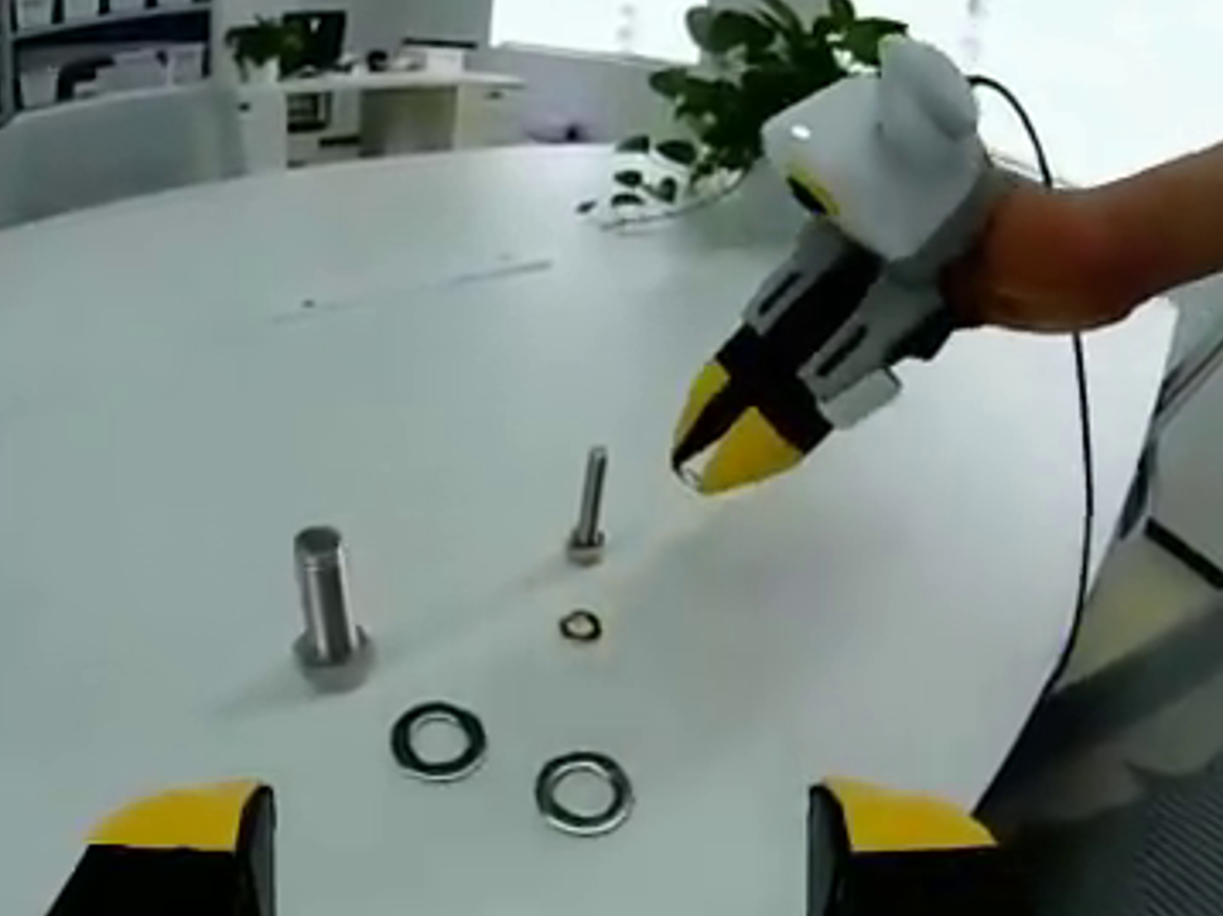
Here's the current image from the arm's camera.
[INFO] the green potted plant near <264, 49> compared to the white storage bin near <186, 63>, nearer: The green potted plant.
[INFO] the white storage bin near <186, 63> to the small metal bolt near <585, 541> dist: 186.1 inches.
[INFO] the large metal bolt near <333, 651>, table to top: 2.7 inches.
